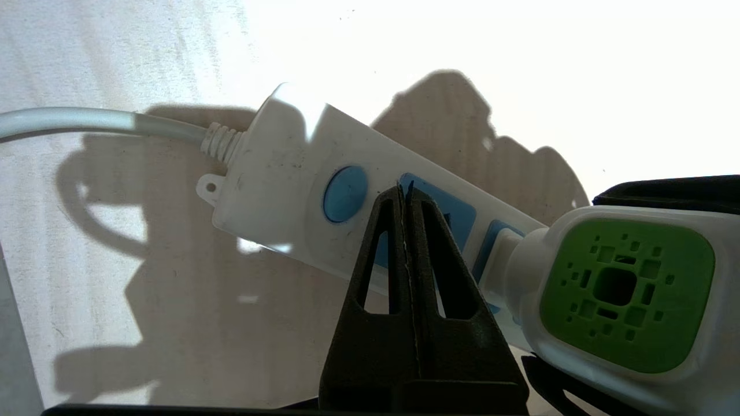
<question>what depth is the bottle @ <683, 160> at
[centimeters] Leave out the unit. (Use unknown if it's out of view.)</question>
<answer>unknown</answer>
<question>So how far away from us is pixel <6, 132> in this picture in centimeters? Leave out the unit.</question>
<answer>12.5</answer>
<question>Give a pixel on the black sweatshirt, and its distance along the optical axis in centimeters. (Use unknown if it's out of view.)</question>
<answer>unknown</answer>
